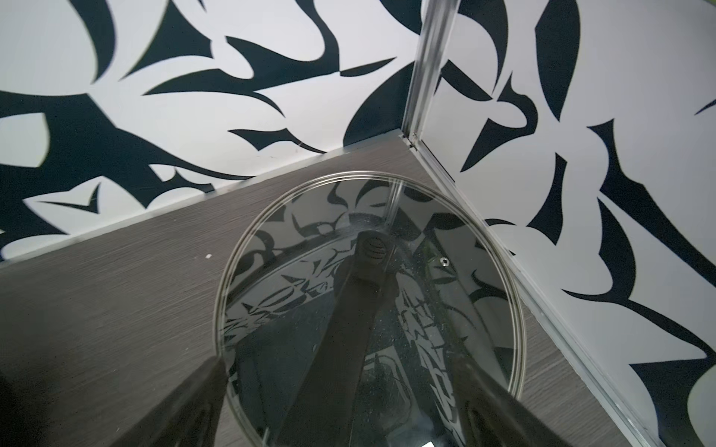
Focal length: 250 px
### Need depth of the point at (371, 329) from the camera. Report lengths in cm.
Roughly 11.3 cm.

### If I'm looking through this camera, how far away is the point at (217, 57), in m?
I'd estimate 0.320 m.

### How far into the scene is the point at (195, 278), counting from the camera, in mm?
Approximately 374 mm.

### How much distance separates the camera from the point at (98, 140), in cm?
Its depth is about 33.7 cm.

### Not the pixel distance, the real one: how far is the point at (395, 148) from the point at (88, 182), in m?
Roughly 0.501 m in a straight line.

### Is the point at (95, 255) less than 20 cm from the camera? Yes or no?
No

